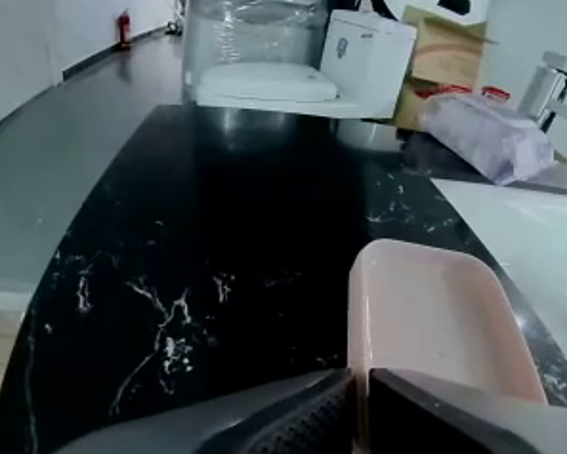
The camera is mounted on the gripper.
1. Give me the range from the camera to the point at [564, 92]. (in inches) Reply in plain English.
The depth is 10.4 in.
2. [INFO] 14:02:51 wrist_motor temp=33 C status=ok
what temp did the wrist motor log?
33 C
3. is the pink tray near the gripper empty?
Yes, the pink tray is empty.
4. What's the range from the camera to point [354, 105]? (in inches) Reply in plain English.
35.0 in, roughly.
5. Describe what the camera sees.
A gripper holds the edge of a pale pink tray over a black marbled countertop, with white items, a cardboard box and a plastic-wrapped pack behind it and a grey floor to the left.
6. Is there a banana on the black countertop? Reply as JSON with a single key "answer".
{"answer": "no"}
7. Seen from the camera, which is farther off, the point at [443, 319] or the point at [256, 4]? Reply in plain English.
That's the point at [256, 4].
